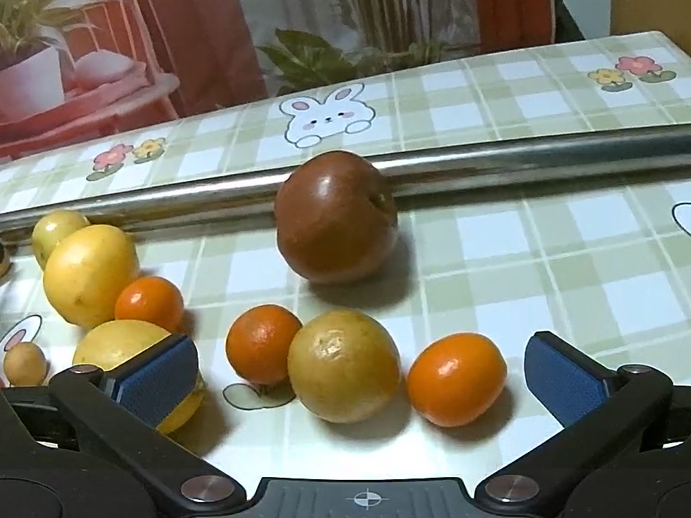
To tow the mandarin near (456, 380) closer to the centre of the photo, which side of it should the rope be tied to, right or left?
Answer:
Left
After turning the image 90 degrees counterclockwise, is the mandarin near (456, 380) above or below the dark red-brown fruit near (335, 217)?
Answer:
Above
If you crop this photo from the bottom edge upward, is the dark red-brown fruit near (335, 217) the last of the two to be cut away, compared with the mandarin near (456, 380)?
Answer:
Yes
